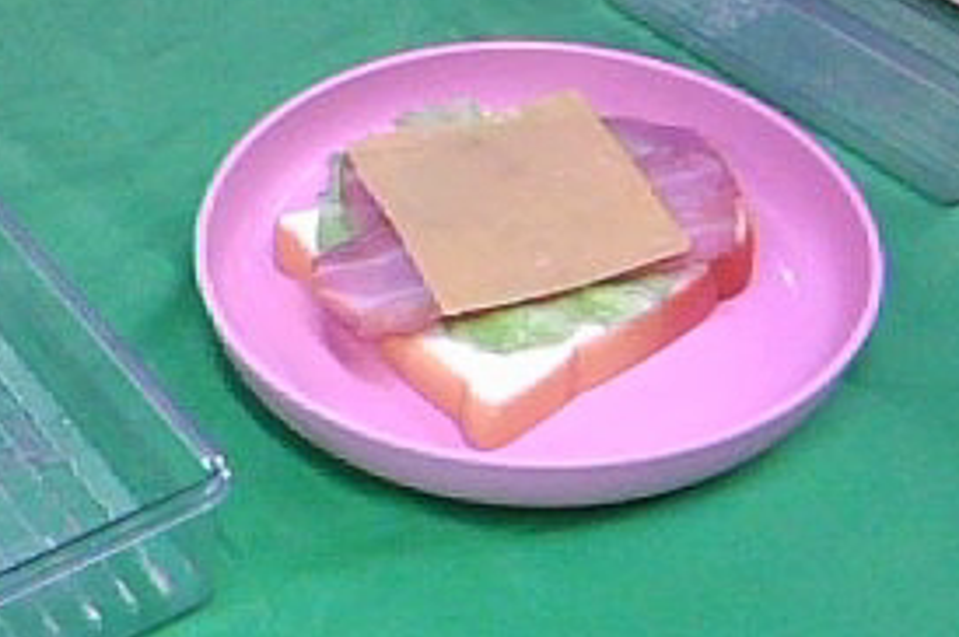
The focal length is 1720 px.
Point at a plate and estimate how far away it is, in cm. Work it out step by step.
Pixel: (729, 390)
Opposite edges: (199, 251), (880, 296)
Apparent span = √((880 - 199)² + (296 - 251)²) = 682 px
Physical span ≈ 20.8 cm
Distance = focal length × physical span / apparent span = 1720 × 20.8 / 682 = 52.5 cm
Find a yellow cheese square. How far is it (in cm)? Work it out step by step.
Pixel: (526, 204)
Opposite edges: (400, 233), (636, 166)
Apparent span = √((636 - 400)² + (233 - 166)²) = 245 px
Physical span ≈ 8.1 cm
Distance = focal length × physical span / apparent span = 1720 × 8.1 / 245 = 56.9 cm
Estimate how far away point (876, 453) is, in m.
0.514
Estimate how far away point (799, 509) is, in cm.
49.8
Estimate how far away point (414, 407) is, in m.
0.522
